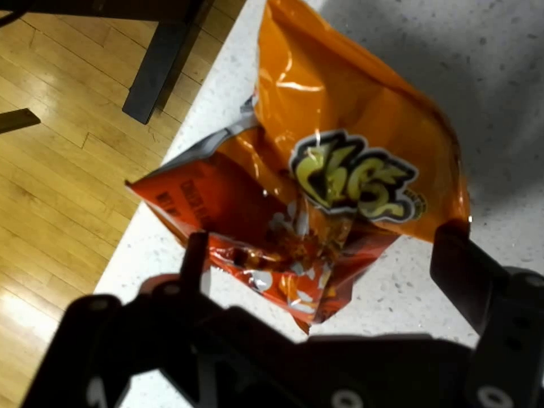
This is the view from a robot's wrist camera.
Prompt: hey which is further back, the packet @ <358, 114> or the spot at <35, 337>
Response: spot at <35, 337>

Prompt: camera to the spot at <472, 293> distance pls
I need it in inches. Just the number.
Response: 5.3

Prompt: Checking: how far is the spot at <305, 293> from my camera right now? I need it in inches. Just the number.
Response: 6.3

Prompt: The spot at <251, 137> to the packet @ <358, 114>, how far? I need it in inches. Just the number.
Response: 1.5

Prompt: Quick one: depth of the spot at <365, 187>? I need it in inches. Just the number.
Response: 5.5

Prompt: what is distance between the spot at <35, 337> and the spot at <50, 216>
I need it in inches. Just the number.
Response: 20.9

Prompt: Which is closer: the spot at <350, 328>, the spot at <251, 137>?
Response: spot at <251, 137>

